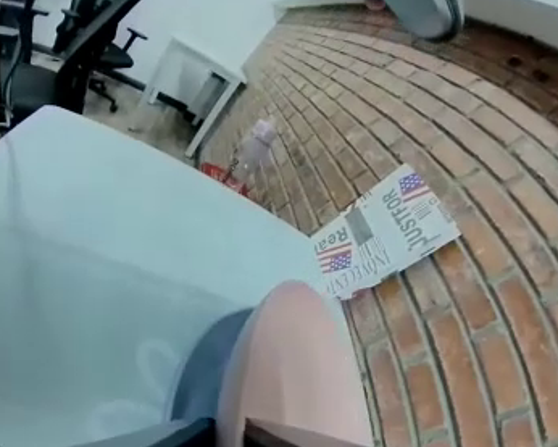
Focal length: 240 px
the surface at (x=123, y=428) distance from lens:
10.7 centimeters
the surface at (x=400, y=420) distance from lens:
30.1 centimeters
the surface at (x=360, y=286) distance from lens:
45.6 centimeters
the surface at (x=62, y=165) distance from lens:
22.1 centimeters
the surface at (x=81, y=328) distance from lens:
13.5 centimeters
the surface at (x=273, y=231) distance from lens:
46.2 centimeters
